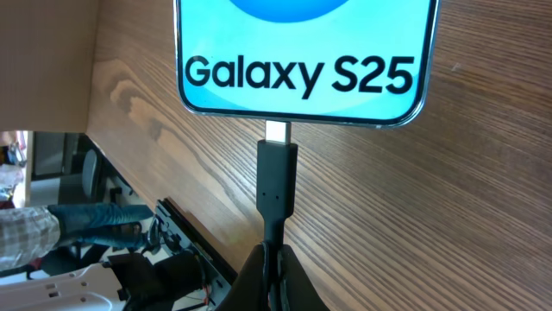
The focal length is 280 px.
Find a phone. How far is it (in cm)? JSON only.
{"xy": [307, 60], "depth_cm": 7.4}
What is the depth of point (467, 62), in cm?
23.1
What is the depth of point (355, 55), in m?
0.07
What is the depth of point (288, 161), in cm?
8.6
